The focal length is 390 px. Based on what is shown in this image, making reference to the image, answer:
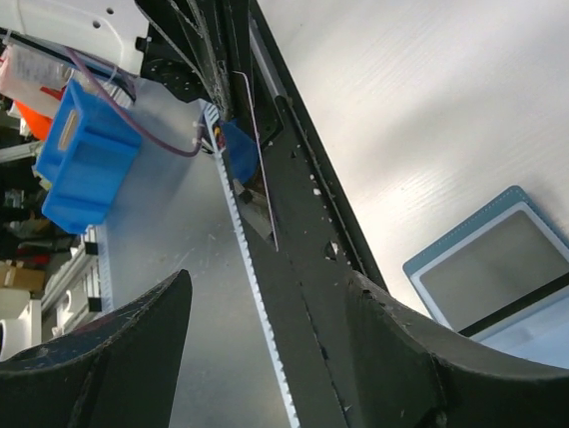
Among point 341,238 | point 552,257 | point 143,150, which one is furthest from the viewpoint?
point 143,150

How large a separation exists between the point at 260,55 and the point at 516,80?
320mm

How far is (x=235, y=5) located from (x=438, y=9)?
0.863ft

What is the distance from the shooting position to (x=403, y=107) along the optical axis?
35.3 centimetres

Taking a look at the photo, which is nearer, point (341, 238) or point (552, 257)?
point (552, 257)

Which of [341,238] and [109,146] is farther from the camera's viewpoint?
[109,146]

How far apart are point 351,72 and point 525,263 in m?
0.247

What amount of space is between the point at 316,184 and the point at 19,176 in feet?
10.299

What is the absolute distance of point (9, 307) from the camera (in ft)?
11.682

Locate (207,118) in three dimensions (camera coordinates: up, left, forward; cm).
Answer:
(14.0, 11.4, 57.6)

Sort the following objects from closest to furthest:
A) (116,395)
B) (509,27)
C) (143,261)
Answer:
(116,395) → (509,27) → (143,261)

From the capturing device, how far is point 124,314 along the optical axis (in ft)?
0.316

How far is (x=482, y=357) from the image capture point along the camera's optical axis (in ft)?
0.238

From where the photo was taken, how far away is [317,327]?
36.9 cm

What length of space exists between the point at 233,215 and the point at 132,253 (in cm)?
27.0

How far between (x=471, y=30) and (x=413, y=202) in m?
0.146

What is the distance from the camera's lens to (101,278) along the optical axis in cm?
72.9

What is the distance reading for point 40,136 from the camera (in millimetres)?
1091

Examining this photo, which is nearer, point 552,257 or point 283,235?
point 552,257

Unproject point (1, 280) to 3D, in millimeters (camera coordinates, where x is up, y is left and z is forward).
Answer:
(-621, 2653, 3554)

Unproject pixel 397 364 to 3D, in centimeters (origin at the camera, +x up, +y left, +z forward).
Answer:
(-3.3, -2.5, 8.6)

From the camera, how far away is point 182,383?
502mm

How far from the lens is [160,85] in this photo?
70.9 centimetres
